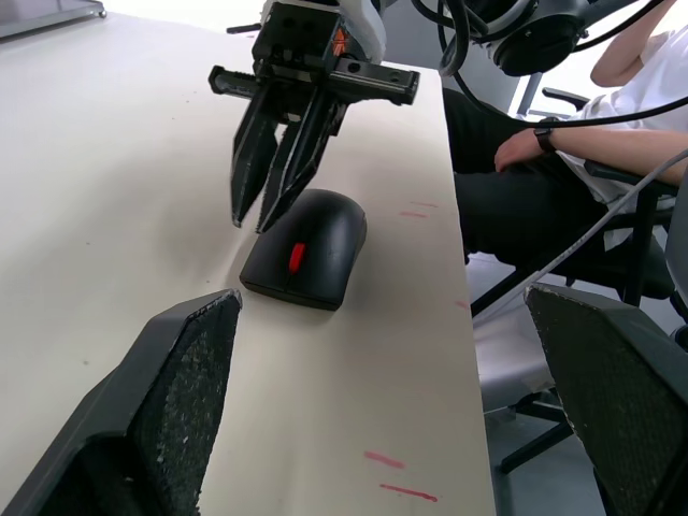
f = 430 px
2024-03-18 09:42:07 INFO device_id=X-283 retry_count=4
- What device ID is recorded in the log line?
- The recorded device ID is X-283.
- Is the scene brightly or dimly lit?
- The scene is brightly lit.
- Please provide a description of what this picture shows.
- The picture shows a black robotic gripper positioned above a computer mouse on a pale tabletop, with a seated person partly visible on the right and two dark gripper fingers in the foreground.
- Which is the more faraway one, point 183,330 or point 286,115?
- point 286,115
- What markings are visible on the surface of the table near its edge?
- There are several short red or pinkish lines on the table near its edge.
